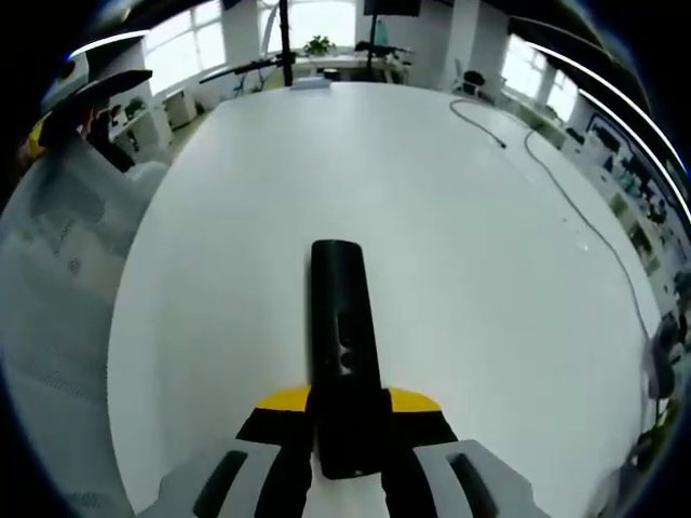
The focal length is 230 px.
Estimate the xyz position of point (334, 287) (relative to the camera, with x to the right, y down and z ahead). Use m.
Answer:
(-0.007, 0.006, 0.136)

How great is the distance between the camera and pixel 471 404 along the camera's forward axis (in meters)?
0.12

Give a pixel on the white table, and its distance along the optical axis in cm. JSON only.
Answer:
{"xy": [454, 237], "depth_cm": 18.7}

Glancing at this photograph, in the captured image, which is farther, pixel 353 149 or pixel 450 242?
pixel 353 149

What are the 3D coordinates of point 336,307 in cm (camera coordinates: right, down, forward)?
(-0.5, 1.6, 12.9)

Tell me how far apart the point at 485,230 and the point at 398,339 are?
0.484 ft

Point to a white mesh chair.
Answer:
(54, 281)

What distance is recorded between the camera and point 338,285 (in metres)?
0.14

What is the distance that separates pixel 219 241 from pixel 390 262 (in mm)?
148

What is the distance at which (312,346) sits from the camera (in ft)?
0.41

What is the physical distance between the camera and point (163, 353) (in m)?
0.13

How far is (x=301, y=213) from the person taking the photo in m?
0.20

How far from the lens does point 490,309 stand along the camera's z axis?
0.15 m

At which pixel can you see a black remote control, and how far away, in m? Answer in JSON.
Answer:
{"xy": [343, 335], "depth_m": 0.120}

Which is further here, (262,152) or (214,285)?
(262,152)

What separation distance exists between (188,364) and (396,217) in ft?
0.68

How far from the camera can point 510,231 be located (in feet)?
0.65

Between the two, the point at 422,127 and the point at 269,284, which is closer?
the point at 269,284

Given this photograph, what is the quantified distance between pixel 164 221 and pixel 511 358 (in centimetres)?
36.1

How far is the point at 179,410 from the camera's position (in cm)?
10.6
